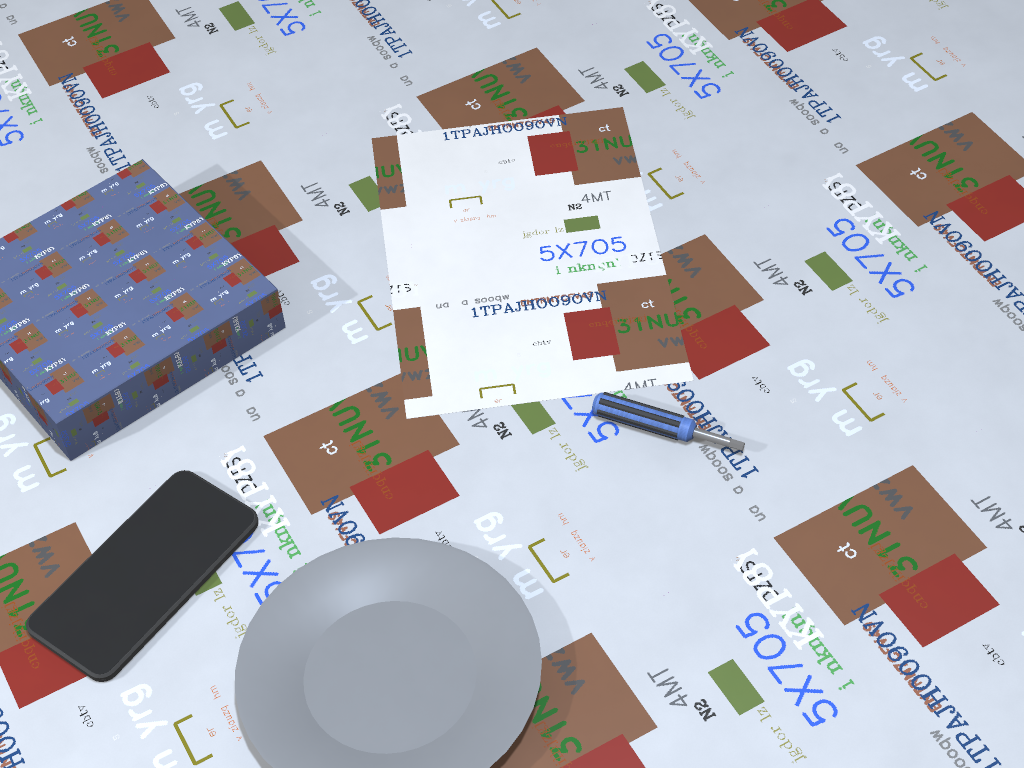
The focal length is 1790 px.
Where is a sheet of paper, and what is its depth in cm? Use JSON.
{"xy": [524, 264], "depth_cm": 137.8}
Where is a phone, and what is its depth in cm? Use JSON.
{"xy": [142, 575], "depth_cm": 120.3}
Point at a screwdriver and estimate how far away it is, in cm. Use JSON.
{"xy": [655, 420], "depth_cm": 125.8}
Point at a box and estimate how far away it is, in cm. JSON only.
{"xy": [122, 307], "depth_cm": 130.7}
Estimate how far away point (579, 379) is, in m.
1.304
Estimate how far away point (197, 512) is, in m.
1.234
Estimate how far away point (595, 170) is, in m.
1.440
